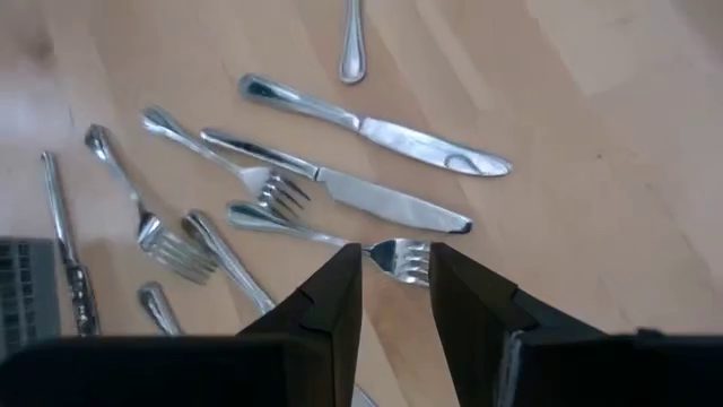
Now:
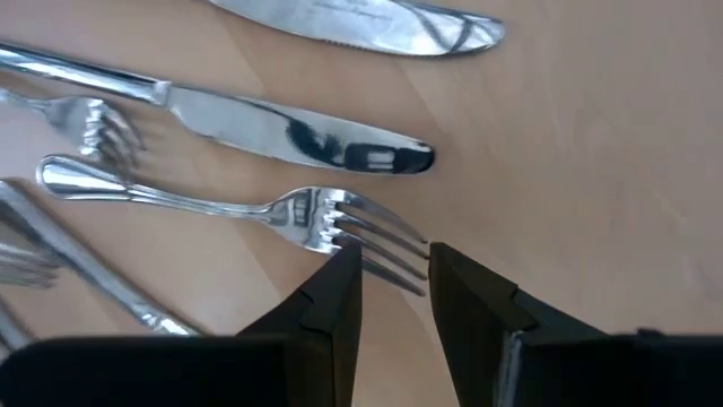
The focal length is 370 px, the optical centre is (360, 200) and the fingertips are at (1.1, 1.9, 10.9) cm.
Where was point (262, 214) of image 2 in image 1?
[367, 252]
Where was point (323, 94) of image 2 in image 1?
[411, 186]
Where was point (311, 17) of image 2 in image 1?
[411, 146]
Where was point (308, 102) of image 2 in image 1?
[403, 189]
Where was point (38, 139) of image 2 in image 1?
[231, 190]
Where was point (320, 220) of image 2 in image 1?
[403, 259]
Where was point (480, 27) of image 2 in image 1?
[499, 163]
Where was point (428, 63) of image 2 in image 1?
[472, 179]
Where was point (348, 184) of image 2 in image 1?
[420, 238]
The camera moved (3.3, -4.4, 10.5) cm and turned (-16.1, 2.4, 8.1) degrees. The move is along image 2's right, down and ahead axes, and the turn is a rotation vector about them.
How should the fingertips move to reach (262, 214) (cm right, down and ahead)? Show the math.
Match in image 1: (367, 252)
Lens distortion: small
Without the rotation = (367, 252) rotated by (16.1, -2.4, -8.1) degrees = (351, 147)
Parallax in x = 351 − 262 = 89 px
Pixels from centre = 351 − 360 = -9 px
Depth = (focal length × move right − pixels from centre × move ahead) / parallax = (370 × 3.3 − (-9) × 10.5) / 89 = (1221 − (-94.5)) / 89 = 1315.5 / 89 = 14.8 cm
Right of the camera = (x − centre x) × depth / focal length = (262 − 360) × 14.8 / 370 = -3.9 cm
Down from the camera = (y − centre y) × depth / focal length = (214 − 200) × 14.8 / 370 = 0.6 cm
From the fingertips = (right, down, depth) − fingertips = (-3.9, 0.6, 14.8) − (1.1, 1.9, 10.9) = (-5.0, -1.3, 3.9) cm
Between the fingers? no
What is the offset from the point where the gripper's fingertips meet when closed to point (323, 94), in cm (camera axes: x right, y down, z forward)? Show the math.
Match in image 1: (411, 186)
Lens distortion: small
Without the rotation = (411, 186) rotated by (16.1, -2.4, -8.1) degrees = (387, 72)
Parallax in x = 387 − 323 = 64 px
Pixels from centre = 387 − 360 = 27 px
Depth = (focal length × move right − pixels from centre × move ahead) / parallax = (370 × 3.3 − 27 × 10.5) / 64 = (1221 − 283.5) / 64 = 937.5 / 64 = 14.6 cm
Right of the camera = (x − centre x) × depth / focal length = (323 − 360) × 14.6 / 370 = -1.5 cm
Down from the camera = (y − centre y) × depth / focal length = (94 − 200) × 14.6 / 370 = -4.2 cm
From the fingertips = (right, down, depth) − fingertips = (-1.5, -4.2, 14.6) − (1.1, 1.9, 10.9) = (-2.6, -6.1, 3.7) cm
Between the fingers? no
